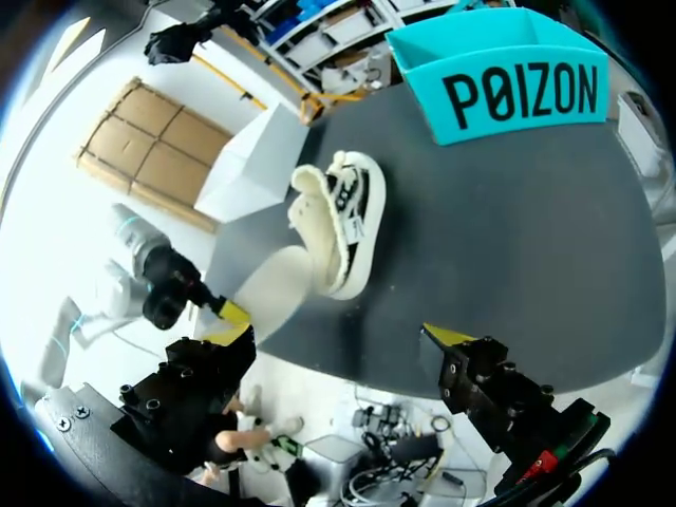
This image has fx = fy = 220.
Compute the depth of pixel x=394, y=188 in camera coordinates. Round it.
Estimated at 36 centimetres.
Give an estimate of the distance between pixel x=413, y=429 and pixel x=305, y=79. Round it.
Estimated: 298 centimetres.
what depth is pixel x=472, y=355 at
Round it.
It's roughly 6 centimetres from the lens.
